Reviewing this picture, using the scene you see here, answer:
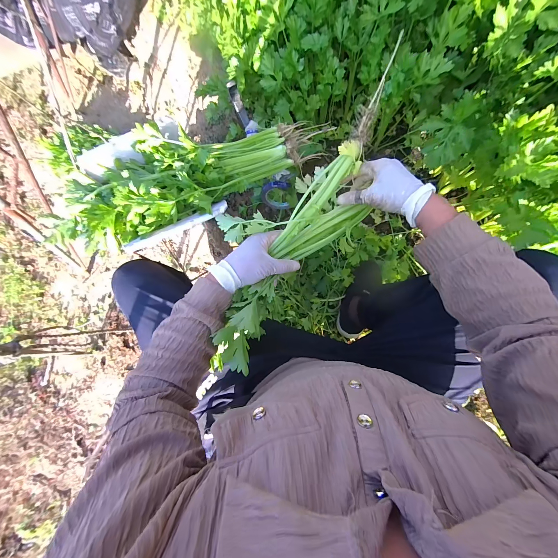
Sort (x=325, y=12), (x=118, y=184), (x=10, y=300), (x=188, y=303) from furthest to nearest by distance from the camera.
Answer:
(x=10, y=300) → (x=325, y=12) → (x=118, y=184) → (x=188, y=303)

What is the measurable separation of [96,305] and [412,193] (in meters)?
1.276

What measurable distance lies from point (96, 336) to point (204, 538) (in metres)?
1.140

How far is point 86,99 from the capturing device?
124.7cm

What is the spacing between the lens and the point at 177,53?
1.005 m

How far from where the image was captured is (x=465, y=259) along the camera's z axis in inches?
11.85

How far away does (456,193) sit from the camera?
80.5 cm

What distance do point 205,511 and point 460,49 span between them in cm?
90.7

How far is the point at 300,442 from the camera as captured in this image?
189 mm

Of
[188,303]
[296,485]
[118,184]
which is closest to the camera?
[296,485]

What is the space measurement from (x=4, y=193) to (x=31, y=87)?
66.1 cm

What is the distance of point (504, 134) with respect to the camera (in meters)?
0.428

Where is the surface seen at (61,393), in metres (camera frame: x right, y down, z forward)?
(-0.923, 0.485, 1.044)

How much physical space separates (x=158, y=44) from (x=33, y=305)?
1.253m

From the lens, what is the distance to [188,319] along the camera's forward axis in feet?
1.061

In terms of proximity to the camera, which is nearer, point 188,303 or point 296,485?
point 296,485

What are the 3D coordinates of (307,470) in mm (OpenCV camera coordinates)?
(20, 134, 173)

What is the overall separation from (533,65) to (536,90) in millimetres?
50

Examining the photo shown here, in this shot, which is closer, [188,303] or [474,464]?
[474,464]

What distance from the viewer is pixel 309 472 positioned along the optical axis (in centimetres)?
17.2

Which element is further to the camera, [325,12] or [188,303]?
[325,12]

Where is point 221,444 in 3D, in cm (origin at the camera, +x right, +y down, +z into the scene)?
(-4.6, 13.2, 19.7)

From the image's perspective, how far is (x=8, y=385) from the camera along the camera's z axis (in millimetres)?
1091
